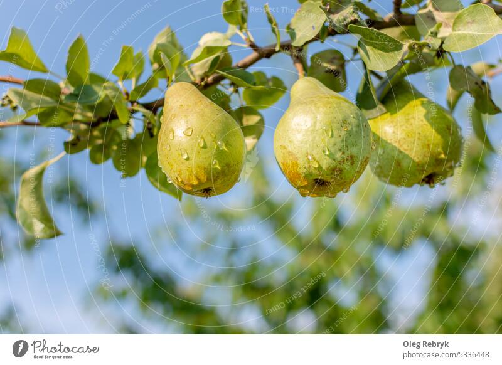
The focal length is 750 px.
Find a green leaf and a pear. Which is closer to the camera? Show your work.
Green leaf: pixel (36, 204), depth: about 61.1 cm
Pear: pixel (321, 140), depth: about 48.0 cm
Comparison: 48.0 < 61.1
Closer to the camera: pear
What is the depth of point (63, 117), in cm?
60.2
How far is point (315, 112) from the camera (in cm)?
48.5
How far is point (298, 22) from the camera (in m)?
0.541
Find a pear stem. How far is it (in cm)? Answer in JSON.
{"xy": [298, 61], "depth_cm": 56.7}
